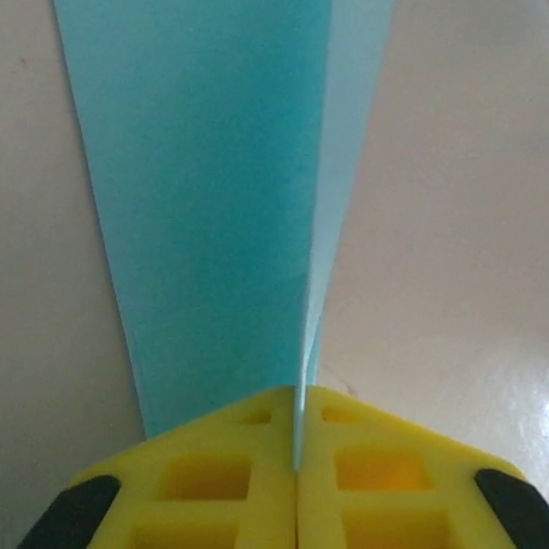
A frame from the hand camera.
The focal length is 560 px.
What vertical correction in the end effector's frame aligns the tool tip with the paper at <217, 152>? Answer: up by 3.5 centimetres
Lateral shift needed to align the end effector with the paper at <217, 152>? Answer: left by 1.5 centimetres
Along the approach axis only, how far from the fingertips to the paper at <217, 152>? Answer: 3.2 centimetres
